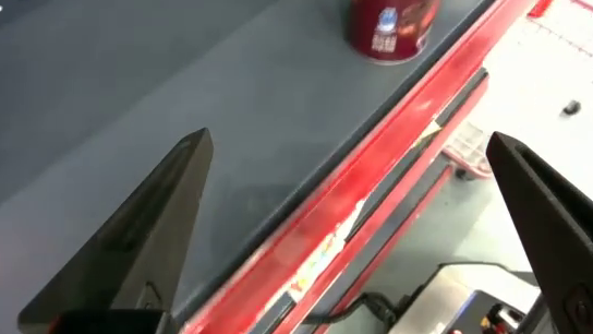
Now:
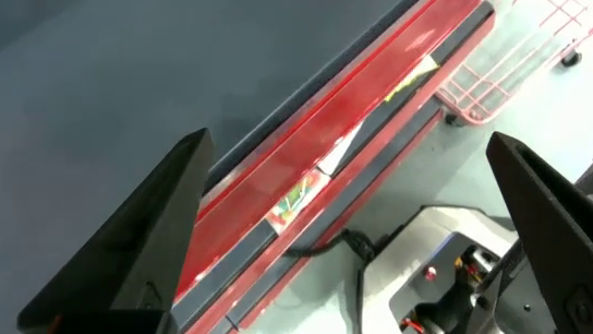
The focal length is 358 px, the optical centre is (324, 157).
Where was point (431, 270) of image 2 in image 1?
[456, 332]
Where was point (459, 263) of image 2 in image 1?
[486, 323]
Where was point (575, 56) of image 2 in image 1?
[575, 105]
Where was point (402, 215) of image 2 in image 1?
[421, 275]
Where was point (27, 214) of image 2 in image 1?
hidden
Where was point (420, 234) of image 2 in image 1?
[441, 294]
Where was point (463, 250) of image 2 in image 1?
[489, 309]
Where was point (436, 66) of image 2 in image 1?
[439, 128]
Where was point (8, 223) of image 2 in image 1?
hidden
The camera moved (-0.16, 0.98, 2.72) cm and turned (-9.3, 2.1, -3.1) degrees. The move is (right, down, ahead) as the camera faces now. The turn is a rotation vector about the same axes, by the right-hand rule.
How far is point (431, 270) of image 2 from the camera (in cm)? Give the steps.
In image 1: (456, 332)
Lens distortion: small
Without the rotation = (456, 332) rotated by (9.3, -2.1, 3.1) degrees = (426, 269)
Shift in x = 426 - 431 = -5 px, too small to triangulate
Depth by eye ~ 91.1 cm
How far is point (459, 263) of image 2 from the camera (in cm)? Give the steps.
In image 1: (486, 323)
Lens distortion: small
Without the rotation = (486, 323) rotated by (9.3, -2.1, 3.1) degrees = (454, 262)
Shift in x = 454 - 459 = -5 px, too small to triangulate
Depth by eye ~ 92.7 cm
